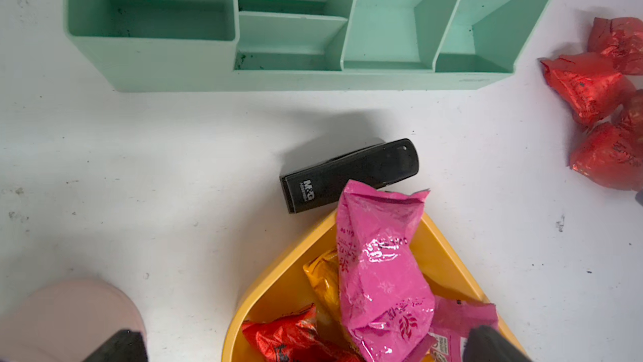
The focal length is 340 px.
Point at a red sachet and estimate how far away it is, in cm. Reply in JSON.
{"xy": [584, 77], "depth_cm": 33.3}
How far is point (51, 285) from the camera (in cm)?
22.2
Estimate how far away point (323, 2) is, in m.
0.269
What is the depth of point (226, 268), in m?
0.258
